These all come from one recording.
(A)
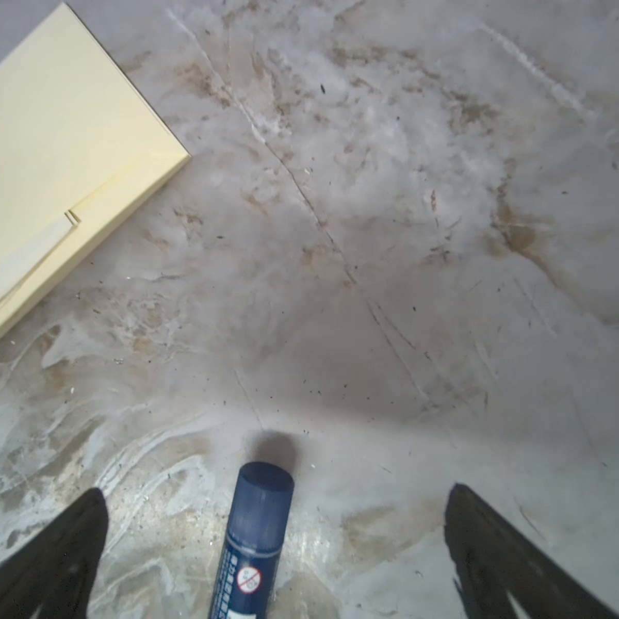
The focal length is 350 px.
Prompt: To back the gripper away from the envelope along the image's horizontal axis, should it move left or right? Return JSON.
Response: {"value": "right"}

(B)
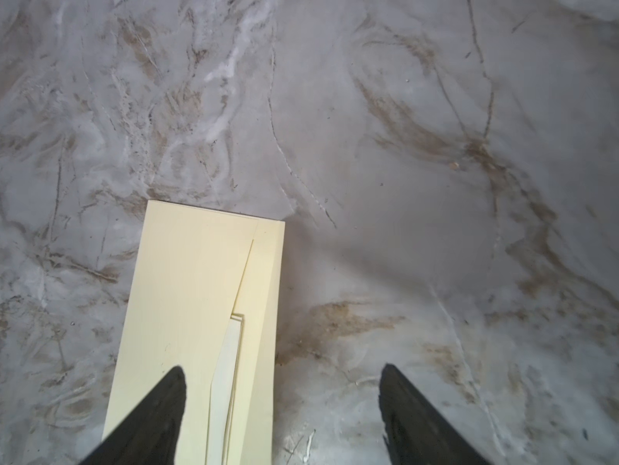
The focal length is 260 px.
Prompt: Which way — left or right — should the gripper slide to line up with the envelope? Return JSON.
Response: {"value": "left"}

